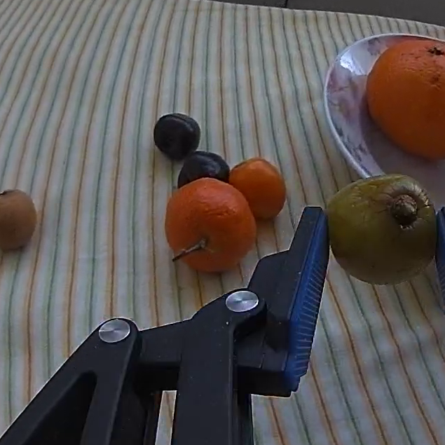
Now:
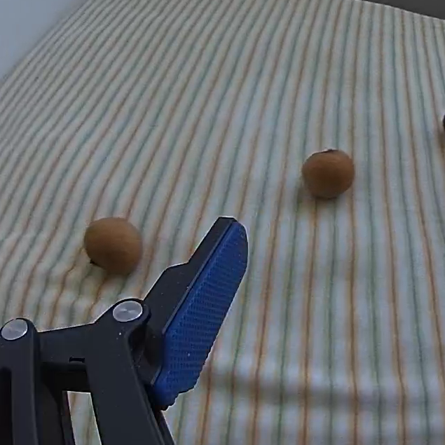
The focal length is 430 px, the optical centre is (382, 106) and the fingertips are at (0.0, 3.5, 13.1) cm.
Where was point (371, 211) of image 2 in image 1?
[54, 262]
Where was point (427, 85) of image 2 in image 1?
[154, 87]
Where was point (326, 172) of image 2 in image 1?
out of view
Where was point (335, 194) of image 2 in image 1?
[20, 243]
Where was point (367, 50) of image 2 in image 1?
[95, 50]
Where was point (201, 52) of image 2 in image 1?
out of view
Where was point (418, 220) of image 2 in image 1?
[106, 271]
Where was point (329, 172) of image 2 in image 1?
[1, 220]
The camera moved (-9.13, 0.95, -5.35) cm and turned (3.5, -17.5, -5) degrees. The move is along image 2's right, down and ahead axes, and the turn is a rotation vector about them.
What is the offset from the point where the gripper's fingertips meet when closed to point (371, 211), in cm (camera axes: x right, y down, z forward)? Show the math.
Same point in image 1: (54, 262)
Lens distortion: too large to triangulate
Depth by eye ~ 21.9 cm
Right of the camera = (x - centre x) * depth / focal length = (371 - 382) * 21.9 / 430 = -0.6 cm
Down from the camera = (y - centre y) * depth / focal length = (211 - 106) * 21.9 / 430 = 5.3 cm
From the fingertips = (right, down, depth) - fingertips = (-0.6, 5.3, 21.9) - (0.0, 3.5, 13.1) = (-0.6, 1.8, 8.8) cm
Between the fingers? no
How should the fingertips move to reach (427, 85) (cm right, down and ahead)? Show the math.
Same point in image 1: (154, 87)
Lens distortion: too large to triangulate
Depth by eye ~ 31.2 cm
Right of the camera = (x - centre x) * depth / focal length = (427 - 382) * 31.2 / 430 = 3.3 cm
Down from the camera = (y - centre y) * depth / focal length = (85 - 106) * 31.2 / 430 = -1.5 cm
From the fingertips = (right, down, depth) - fingertips = (3.3, -1.5, 31.2) - (0.0, 3.5, 13.1) = (3.3, -5.0, 18.1) cm
Between the fingers? no
